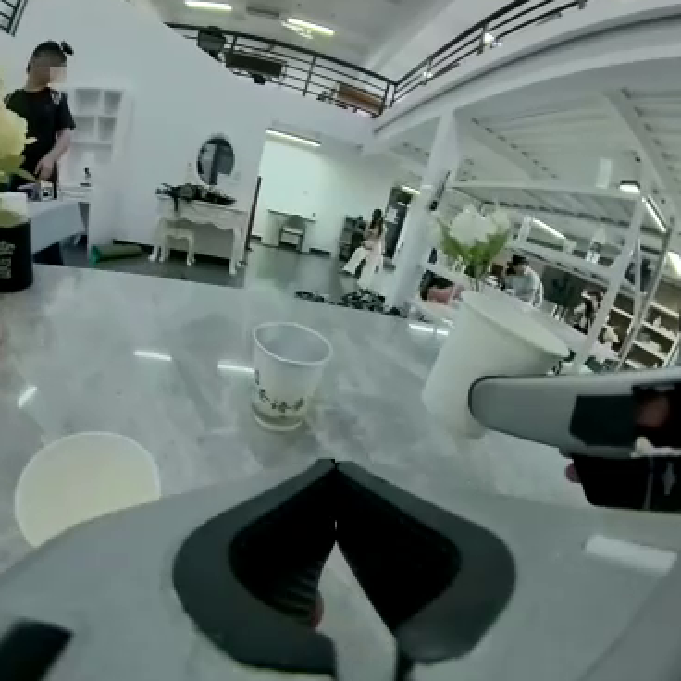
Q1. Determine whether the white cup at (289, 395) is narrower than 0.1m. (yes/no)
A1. Yes

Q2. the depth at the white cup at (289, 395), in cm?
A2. 23.6cm

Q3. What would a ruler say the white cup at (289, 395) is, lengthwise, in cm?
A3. 10.1cm

